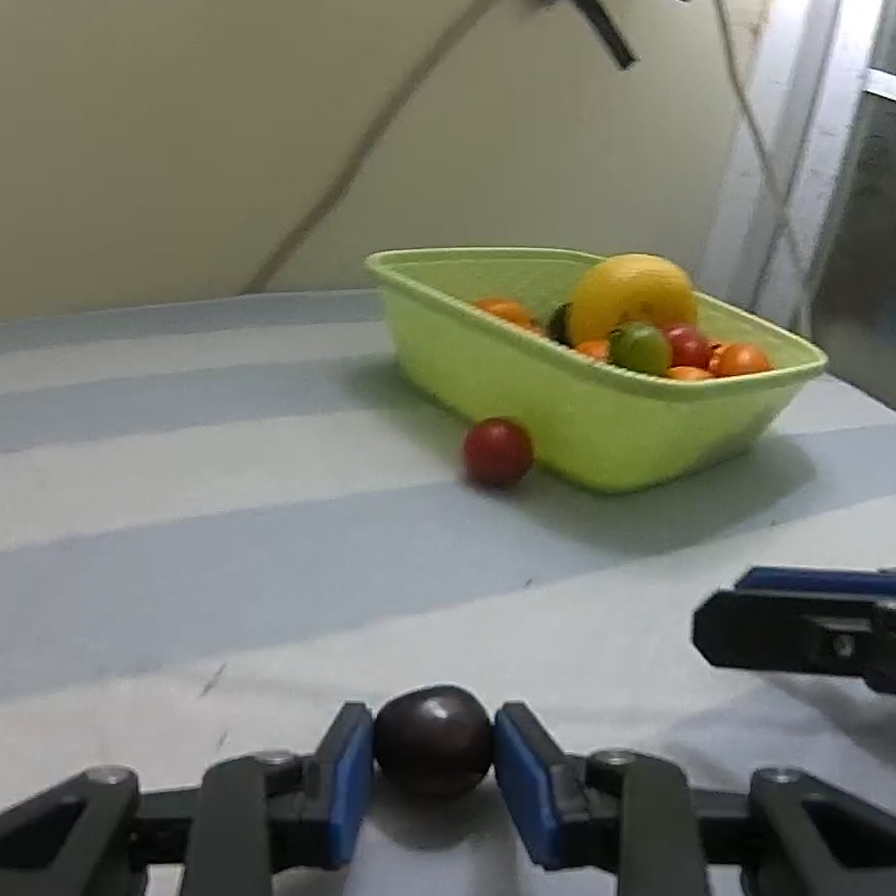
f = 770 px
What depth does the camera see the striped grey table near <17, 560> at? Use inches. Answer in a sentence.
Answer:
The striped grey table near <17, 560> sits 8.0 inches from the camera.
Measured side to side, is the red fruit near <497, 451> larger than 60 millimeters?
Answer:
no
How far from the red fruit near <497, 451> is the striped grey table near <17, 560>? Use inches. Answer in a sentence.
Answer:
Taking depth into account, the striped grey table near <17, 560> and the red fruit near <497, 451> are 6.5 inches apart.
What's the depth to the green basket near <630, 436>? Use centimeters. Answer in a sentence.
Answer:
From where the picture was taken, the green basket near <630, 436> is about 26.2 centimeters away.
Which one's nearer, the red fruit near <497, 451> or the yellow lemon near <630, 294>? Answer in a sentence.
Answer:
Of the red fruit near <497, 451> and the yellow lemon near <630, 294>, the one in front from the camera's view is the red fruit.
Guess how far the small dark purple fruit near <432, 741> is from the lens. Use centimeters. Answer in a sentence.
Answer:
Relative to the camera, the small dark purple fruit near <432, 741> sits at a depth of 14.3 centimeters.
